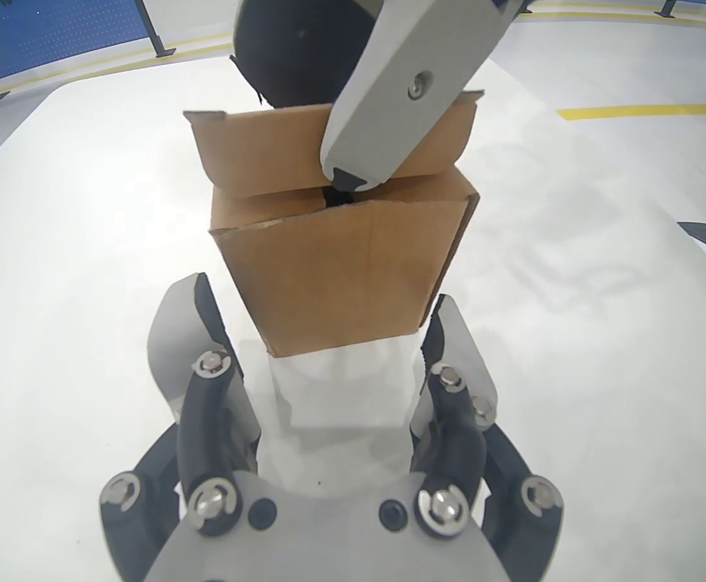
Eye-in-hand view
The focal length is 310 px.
Could you estimate how much farther point [6, 378] is from the camera than point [463, 130]?
=> ~43 mm
Distance of point [494, 260] from the lens?
=> ~197 mm
Measure the straight-line distance from point [494, 260] to point [463, 130].
=> ~118 mm
point [539, 78] vs point [160, 433], which is further away
=> point [539, 78]
